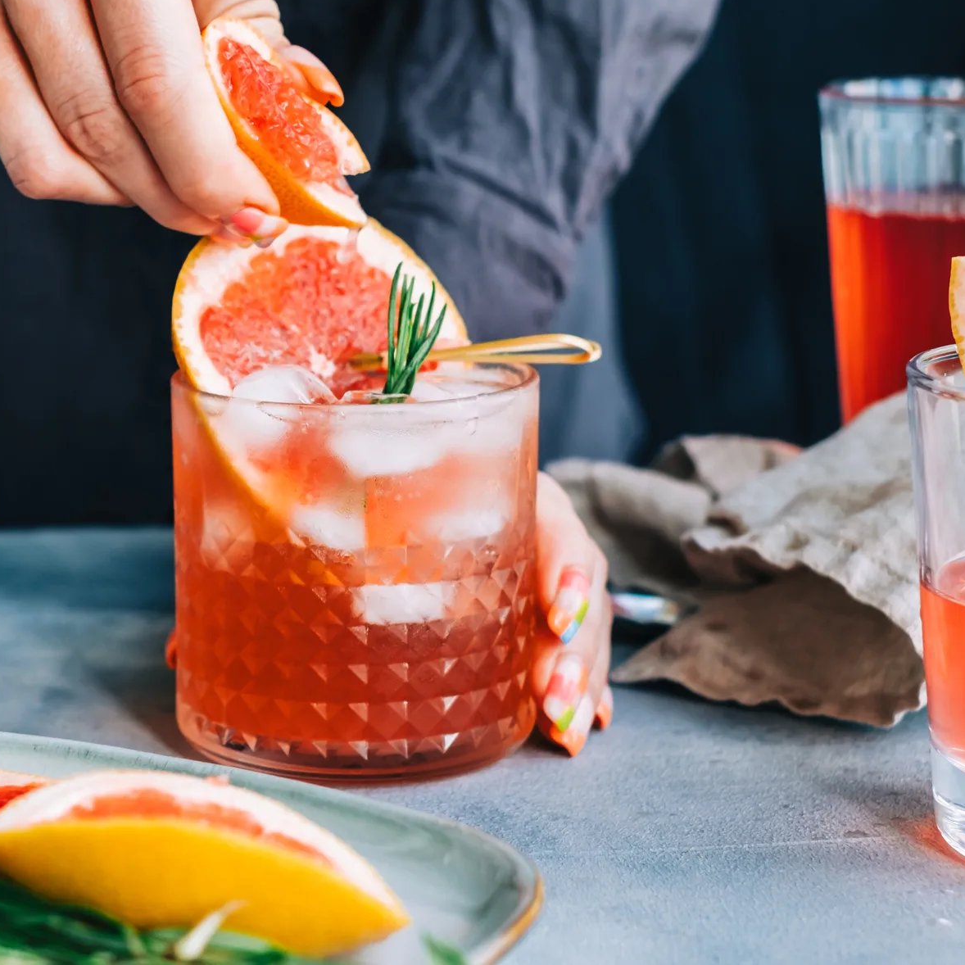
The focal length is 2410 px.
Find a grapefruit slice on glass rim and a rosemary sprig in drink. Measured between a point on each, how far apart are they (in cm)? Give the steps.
Grapefruit slice on glass rim: at (284, 328), depth ≈ 59.0 cm
Rosemary sprig in drink: at (408, 333), depth ≈ 56.3 cm
Offset across the image ≈ 2.9 cm
Depth offset = 59.0 - 56.3 = 2.7 cm
Total distance = √(offset across the image² + depth offset²) = √(2.9² + 2.7²) = 4.0 cm
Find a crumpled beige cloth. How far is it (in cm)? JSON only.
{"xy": [771, 566], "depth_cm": 60.9}
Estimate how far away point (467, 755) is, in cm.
55.3
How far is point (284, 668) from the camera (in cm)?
54.5
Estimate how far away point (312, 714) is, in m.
0.544
